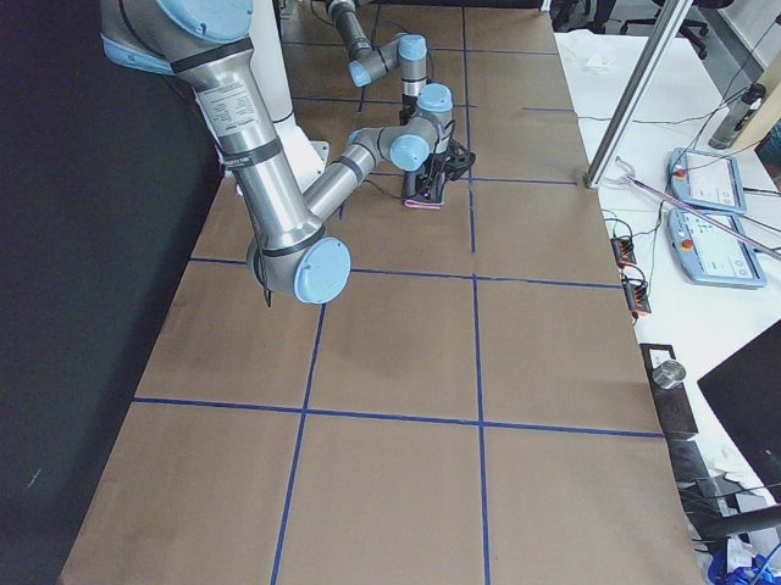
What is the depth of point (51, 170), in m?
0.836
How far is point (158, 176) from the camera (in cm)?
123.0
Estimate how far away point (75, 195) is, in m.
0.906
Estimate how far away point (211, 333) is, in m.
1.136
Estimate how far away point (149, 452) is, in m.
0.971
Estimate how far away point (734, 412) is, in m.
0.921
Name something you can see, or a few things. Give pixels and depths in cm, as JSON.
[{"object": "pink towel grey back", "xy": [413, 202], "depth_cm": 139.1}, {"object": "aluminium frame post", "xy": [674, 18], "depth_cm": 101.3}, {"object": "small metal cup", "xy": [668, 374], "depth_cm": 108.0}, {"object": "dark drink bottle", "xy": [753, 93], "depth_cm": 156.2}, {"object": "grabber reach tool", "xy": [626, 172], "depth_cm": 162.6}, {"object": "black monitor", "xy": [745, 388], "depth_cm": 87.8}]
